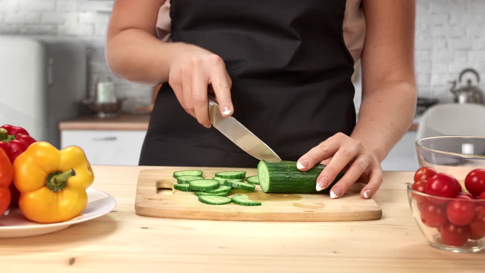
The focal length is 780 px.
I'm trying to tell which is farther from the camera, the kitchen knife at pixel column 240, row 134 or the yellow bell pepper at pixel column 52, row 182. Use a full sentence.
Out of the kitchen knife at pixel column 240, row 134 and the yellow bell pepper at pixel column 52, row 182, the one further from the camera is the kitchen knife.
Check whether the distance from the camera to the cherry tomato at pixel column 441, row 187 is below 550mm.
No.
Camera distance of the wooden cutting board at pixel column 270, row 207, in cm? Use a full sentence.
Relative to the camera, the wooden cutting board at pixel column 270, row 207 sits at a depth of 92.4cm.
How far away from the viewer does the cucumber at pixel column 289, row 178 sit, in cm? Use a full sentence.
The range from the camera to the cucumber at pixel column 289, row 178 is 98.5cm.
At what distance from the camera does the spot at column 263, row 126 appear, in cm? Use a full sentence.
From the viewpoint of this photo, the spot at column 263, row 126 is 119.8cm away.
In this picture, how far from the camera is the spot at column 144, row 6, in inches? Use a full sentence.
Looking through the camera, the spot at column 144, row 6 is about 48.3in away.
